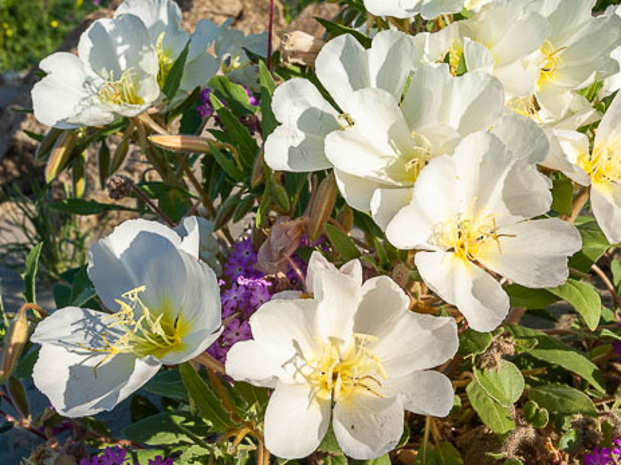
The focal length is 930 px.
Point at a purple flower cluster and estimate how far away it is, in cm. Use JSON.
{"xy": [243, 295], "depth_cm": 35.4}
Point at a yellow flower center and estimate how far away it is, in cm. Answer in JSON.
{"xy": [141, 328], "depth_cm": 30.3}
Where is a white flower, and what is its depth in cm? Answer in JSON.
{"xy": [344, 362], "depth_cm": 29.2}
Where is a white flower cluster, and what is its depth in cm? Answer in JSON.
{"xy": [399, 166], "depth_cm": 30.3}
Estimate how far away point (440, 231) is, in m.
0.286
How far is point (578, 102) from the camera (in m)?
0.333
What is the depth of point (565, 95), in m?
0.337
